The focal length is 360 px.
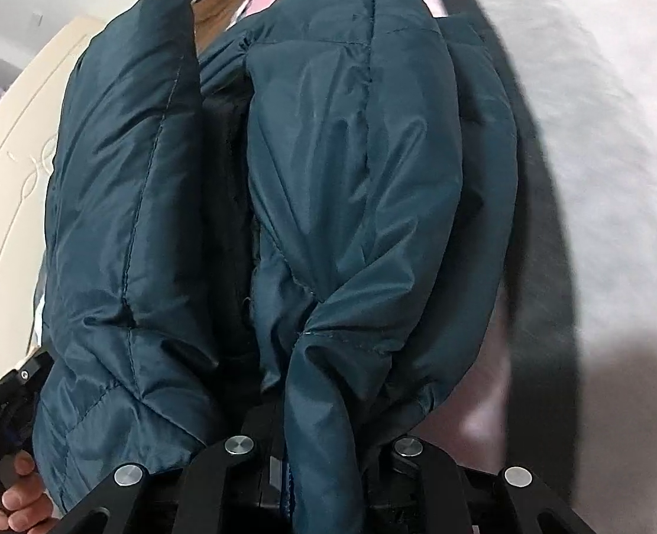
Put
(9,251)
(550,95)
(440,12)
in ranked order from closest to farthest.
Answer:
(550,95) → (440,12) → (9,251)

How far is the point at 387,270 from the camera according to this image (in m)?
0.089

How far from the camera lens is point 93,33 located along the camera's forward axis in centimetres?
118.0

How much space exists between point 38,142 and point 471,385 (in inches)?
62.64

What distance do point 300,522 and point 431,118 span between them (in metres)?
0.108

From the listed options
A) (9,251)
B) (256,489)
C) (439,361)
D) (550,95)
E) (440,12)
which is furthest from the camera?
(9,251)

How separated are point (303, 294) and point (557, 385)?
92 millimetres

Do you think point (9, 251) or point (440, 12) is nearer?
point (440, 12)

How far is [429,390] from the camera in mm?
94

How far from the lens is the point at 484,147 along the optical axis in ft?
0.404

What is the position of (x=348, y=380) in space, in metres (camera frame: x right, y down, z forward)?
(0.005, 0.026, 0.081)

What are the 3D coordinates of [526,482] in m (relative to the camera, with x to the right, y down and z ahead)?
(0.044, 0.047, 0.062)

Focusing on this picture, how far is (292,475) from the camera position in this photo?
0.228 ft

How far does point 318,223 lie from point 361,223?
0.013 metres

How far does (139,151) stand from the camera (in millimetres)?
113

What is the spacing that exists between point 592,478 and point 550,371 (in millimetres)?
42

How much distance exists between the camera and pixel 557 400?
3.90 inches

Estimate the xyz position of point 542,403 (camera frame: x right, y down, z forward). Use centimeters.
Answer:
(7.3, 4.5, 10.2)

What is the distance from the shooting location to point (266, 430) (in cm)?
8.2

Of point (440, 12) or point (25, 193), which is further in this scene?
point (25, 193)

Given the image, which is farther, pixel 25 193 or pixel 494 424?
pixel 25 193

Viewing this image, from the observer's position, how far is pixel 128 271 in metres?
0.105
